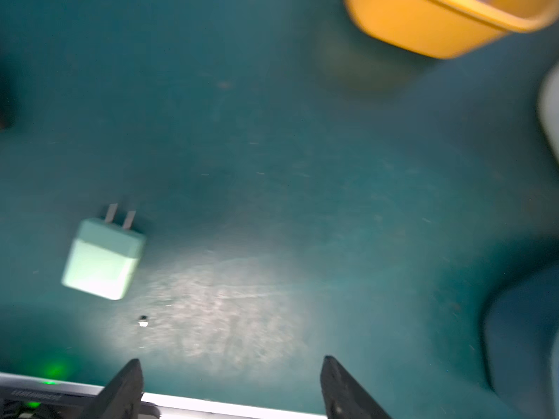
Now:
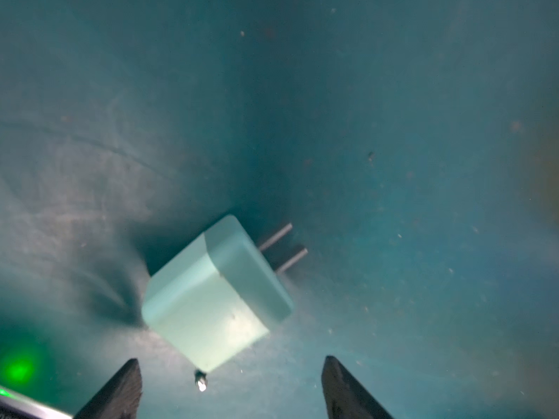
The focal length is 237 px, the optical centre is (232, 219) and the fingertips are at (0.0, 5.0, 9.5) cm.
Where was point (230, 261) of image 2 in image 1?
[87, 234]
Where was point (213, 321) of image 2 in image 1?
[98, 266]
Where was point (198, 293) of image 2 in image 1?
[80, 256]
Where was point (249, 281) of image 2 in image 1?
[101, 237]
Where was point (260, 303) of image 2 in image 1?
[118, 246]
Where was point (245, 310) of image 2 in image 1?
[110, 253]
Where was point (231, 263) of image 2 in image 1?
[88, 235]
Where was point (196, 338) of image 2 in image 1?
[96, 279]
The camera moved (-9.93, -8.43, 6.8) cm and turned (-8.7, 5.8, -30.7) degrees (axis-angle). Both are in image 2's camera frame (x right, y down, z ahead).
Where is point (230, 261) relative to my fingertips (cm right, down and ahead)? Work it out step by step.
In image 1: (87, 234)
Lens distortion: small
Without the rotation = (87, 234) rotated by (8.7, -5.8, 30.7) degrees = (72, 109)
Parallax in x = 72 − 230 = -158 px
Pixels from centre = 72 − 232 = -160 px
Depth = (focal length × move right − pixels from centre × move ahead) ÷ parallax = (237 × (-9.93) − (-160) × 6.8) ÷ (-158) = (-2353.41 − (-1088)) ÷ (-158) = -1265.41 ÷ (-158) = 8.0 cm
Right of the camera = (x − centre x) × depth ÷ focal length = (230 − 232) × 8.0 ÷ 237 = -0.1 cm
Down from the camera = (y − centre y) × depth ÷ focal length = (261 − 219) × 8.0 ÷ 237 = 1.4 cm
Offset = (right, down, depth) − fingertips = (-0.1, 1.4, 8.0) − (0.0, 5.0, 9.5) = (-0.1, -3.6, -1.5) cm
Is that point where the fingertips would close? no
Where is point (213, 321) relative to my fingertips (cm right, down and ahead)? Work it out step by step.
In image 1: (98, 266)
Lens distortion: small
Without the rotation = (98, 266) rotated by (8.7, -5.8, 30.7) degrees = (68, 146)
Parallax in y = 146 − 321 = -175 px
Pixels from centre = 146 − 219 = -73 px
Depth = (focal length × move down − pixels from centre × move ahead) ÷ parallax = (237 × (-8.43) − (-73) × 6.8) ÷ (-175) = (-1997.91 − (-496.4)) ÷ (-175) = -1501.51 ÷ (-175) = 8.6 cm
Right of the camera ≈ -0.7 cm
Down from the camera ≈ 3.4 cm
Offset = (right, down, depth) − fingertips = (-0.7, 3.4, 8.6) − (0.0, 5.0, 9.5) = (-0.7, -1.6, -0.9) cm
Is that point where the fingertips would close? no
